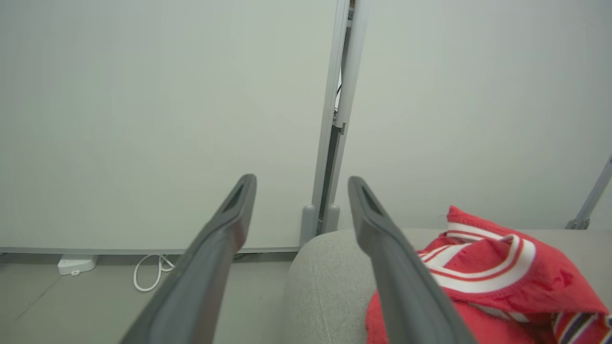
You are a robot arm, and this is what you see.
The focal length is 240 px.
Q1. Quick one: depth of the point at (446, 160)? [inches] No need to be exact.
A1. 29 inches

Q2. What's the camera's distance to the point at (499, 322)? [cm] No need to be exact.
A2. 19 centimeters

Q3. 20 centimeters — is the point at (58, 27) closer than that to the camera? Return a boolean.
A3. false

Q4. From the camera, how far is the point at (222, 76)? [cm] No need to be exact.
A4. 55 centimeters

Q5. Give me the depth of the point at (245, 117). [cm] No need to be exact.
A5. 60 centimeters

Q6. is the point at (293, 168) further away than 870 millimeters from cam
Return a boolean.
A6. false

